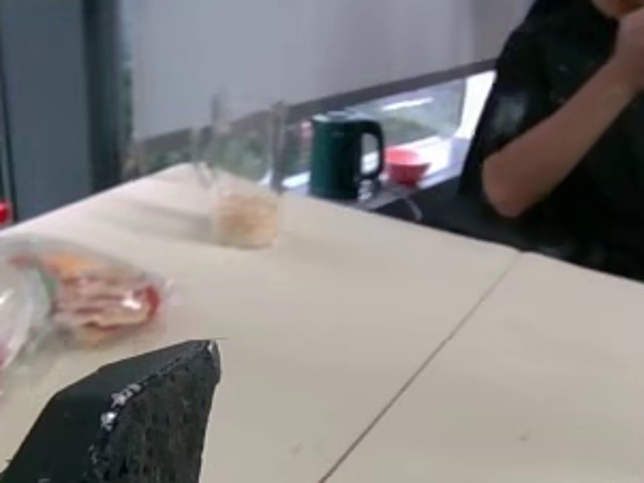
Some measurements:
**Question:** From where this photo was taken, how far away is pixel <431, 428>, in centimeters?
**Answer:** 48.5

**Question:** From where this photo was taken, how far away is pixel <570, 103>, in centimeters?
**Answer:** 96.9

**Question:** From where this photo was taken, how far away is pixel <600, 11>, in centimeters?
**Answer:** 100.7

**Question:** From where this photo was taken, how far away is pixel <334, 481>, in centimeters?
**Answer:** 43.6

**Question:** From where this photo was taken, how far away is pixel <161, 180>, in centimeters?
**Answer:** 84.1

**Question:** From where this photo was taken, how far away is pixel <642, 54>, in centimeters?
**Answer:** 90.7

